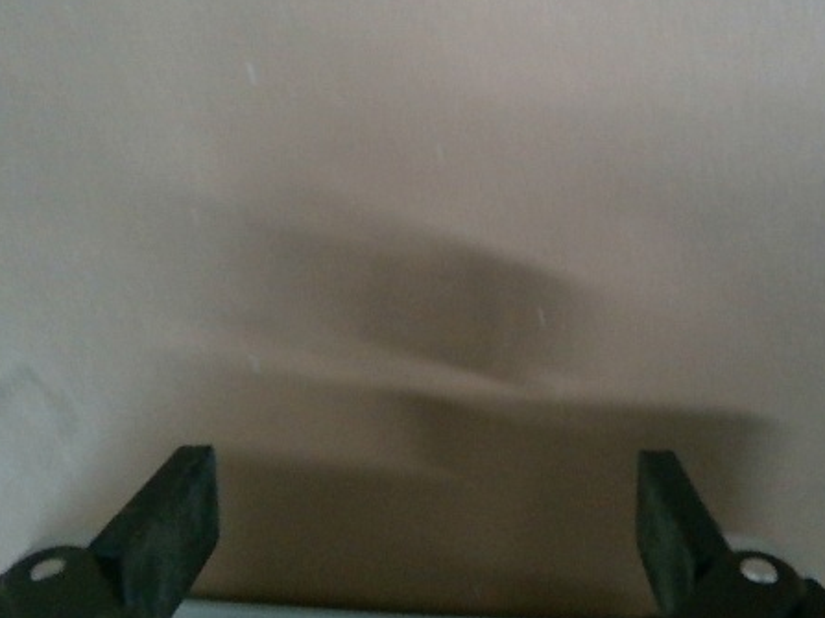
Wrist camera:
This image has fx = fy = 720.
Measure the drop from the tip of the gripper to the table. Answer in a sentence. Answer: I'd estimate 1.5 inches.
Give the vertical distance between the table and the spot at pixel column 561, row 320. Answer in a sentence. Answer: It's 0.0 inches up.
